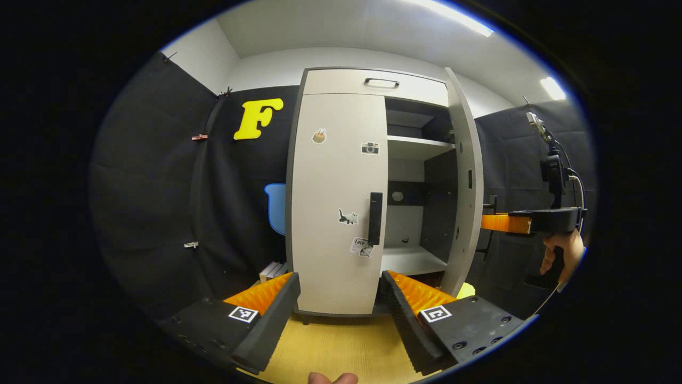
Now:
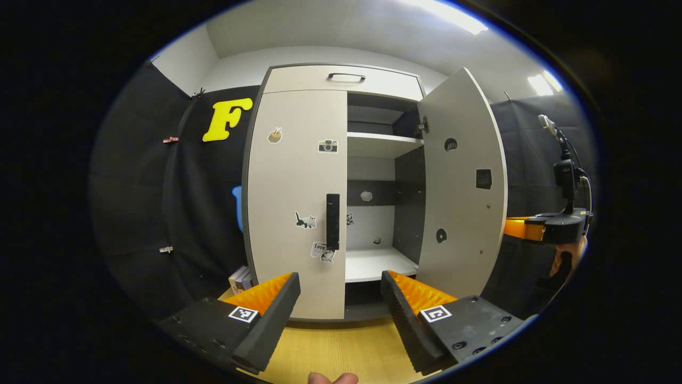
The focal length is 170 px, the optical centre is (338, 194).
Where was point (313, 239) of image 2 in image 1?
[354, 234]
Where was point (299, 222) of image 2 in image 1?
[342, 218]
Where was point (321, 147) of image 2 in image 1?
[363, 149]
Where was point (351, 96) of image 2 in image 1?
[388, 101]
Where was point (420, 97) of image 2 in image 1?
[447, 103]
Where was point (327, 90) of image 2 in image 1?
[365, 94]
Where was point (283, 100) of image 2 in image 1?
[324, 102]
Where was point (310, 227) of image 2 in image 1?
[352, 223]
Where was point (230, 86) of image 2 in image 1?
[258, 86]
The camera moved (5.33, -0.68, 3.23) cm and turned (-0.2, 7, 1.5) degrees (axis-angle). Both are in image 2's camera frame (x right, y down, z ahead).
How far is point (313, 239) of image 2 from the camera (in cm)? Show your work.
Match in image 1: (354, 234)
Lens distortion: too large to triangulate
Depth by eye ≈ 41.5 cm
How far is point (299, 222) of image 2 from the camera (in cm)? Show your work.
Match in image 1: (342, 218)
Lens distortion: small
Corrected for the turn = (342, 218) rotated by (0.2, -7, -1.5) degrees = (322, 218)
Shift in x = 322 - 299 = 23 px
Pixels from centre = 322 - 338 = -16 px
Depth = (focal length × move right - pixels from centre × move ahead) / shift = (170 × 5.33 - (-16) × 3.23) / 23 = (906.1 - (-51.68)) / 23 = 957.78 / 23 = 41.6 cm
